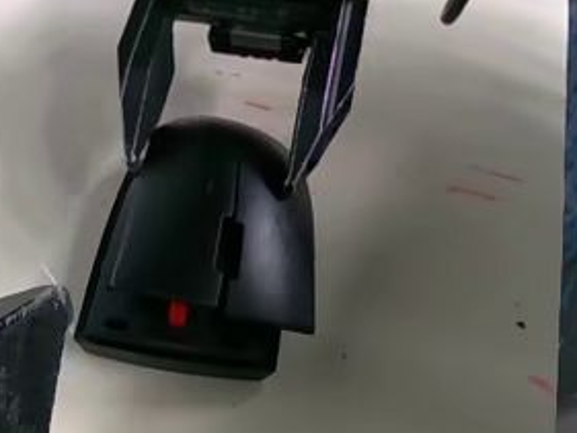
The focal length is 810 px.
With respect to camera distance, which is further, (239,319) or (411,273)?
(411,273)

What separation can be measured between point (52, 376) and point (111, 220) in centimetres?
16.1

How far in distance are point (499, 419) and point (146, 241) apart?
11.4 cm

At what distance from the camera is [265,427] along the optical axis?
22.0cm

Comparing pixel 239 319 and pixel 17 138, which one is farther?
pixel 17 138

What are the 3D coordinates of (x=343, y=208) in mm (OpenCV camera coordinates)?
(20, -3, 301)

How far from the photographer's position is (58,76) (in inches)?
13.60

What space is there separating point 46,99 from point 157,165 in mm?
100

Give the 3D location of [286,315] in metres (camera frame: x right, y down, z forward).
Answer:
(-0.001, 0.028, 0.226)

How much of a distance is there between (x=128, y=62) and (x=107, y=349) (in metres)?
0.095

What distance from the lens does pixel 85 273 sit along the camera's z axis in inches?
10.06

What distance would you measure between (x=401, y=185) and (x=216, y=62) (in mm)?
112

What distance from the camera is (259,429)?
0.718ft

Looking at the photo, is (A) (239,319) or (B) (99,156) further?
(B) (99,156)

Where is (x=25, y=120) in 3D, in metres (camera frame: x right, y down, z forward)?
(-0.104, -0.038, 0.317)

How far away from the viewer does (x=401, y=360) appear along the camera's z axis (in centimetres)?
24.7

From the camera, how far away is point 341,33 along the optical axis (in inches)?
10.33

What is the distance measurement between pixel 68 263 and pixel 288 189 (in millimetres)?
75

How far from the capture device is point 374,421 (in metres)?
0.226

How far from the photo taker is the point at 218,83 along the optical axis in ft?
1.175

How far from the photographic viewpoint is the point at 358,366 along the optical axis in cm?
24.3
